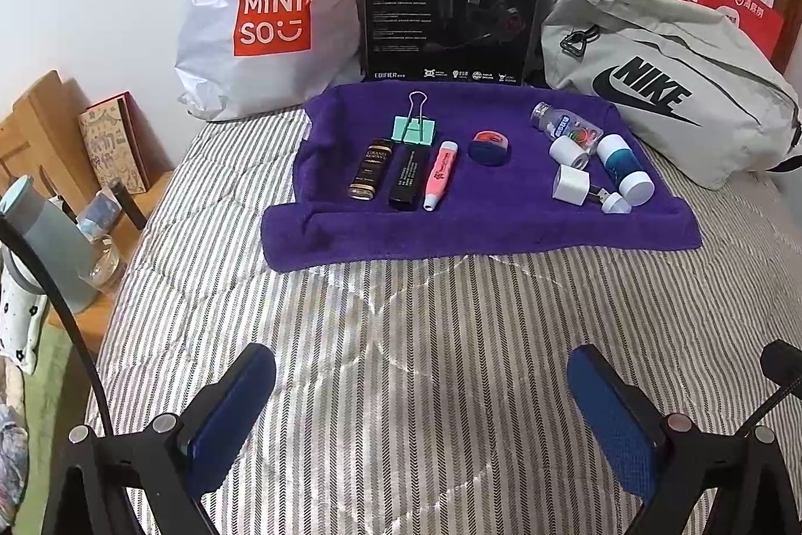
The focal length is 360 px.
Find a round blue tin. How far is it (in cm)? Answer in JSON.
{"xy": [489, 148], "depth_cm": 32.6}
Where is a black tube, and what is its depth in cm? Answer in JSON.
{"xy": [407, 180], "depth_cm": 30.3}
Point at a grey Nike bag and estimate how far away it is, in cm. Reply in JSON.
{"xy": [665, 87], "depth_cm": 31.3}
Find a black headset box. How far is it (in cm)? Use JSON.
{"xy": [453, 0], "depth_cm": 34.8}
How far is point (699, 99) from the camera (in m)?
0.289
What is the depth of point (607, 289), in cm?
25.9
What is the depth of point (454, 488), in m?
0.172
